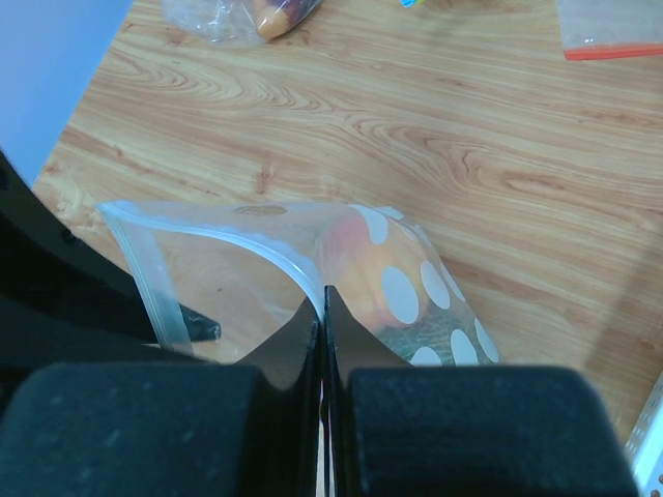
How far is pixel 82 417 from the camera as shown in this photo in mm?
31

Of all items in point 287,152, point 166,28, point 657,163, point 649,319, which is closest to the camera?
point 649,319

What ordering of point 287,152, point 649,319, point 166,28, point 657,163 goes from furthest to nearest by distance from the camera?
point 166,28 → point 287,152 → point 657,163 → point 649,319

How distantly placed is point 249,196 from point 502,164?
0.253 metres

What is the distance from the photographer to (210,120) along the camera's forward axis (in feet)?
1.544

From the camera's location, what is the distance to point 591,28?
0.303m

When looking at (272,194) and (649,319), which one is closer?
(649,319)

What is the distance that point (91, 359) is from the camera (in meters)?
0.136

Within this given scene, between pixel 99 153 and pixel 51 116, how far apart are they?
12.8cm

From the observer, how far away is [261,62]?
471 mm

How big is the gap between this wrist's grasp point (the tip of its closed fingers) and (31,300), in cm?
11.4

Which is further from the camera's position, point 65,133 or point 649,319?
point 65,133

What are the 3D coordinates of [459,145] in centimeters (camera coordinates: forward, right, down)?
(37.9, 12.5, -9.6)

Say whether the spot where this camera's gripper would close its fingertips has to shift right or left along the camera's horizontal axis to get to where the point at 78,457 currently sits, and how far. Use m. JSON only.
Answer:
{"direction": "left", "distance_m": 0.017}

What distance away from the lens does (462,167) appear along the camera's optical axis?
0.373 metres

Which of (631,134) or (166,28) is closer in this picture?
(631,134)

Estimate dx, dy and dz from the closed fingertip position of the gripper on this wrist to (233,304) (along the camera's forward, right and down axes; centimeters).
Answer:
(24.7, -9.1, 3.7)

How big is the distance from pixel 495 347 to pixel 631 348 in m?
0.097

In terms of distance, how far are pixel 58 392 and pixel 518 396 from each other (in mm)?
37

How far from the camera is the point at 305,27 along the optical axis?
0.466m

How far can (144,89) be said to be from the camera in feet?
1.687

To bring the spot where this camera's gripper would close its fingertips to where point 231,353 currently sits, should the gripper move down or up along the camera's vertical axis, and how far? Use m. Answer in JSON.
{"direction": "down", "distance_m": 0.083}

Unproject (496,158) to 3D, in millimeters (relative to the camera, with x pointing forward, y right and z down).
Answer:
(366, 156, -81)

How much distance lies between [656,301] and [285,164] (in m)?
0.347

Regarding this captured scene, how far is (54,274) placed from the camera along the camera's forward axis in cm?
14.7

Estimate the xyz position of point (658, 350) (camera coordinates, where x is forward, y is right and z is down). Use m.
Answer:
(0.296, 0.248, 0.078)

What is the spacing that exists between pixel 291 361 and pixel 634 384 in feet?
1.076
